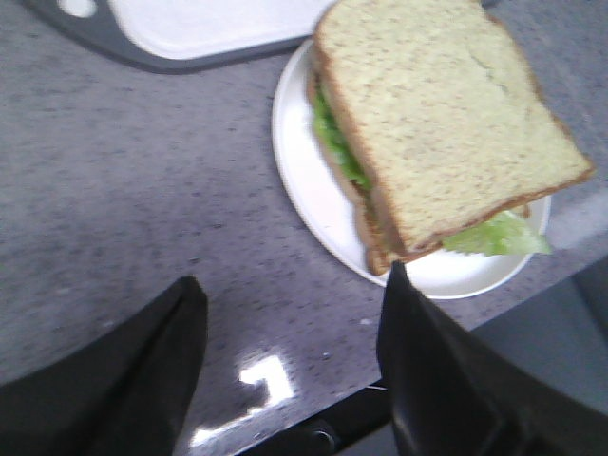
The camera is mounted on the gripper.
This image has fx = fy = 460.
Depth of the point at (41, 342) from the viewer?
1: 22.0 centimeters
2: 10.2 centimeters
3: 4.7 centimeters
1: 22.0 centimeters

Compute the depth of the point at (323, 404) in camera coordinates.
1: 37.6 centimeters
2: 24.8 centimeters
2: 24.8 centimeters

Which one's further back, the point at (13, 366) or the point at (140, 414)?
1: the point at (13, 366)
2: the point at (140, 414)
1: the point at (13, 366)

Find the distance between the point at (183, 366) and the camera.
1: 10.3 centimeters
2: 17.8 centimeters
1: 10.3 centimeters

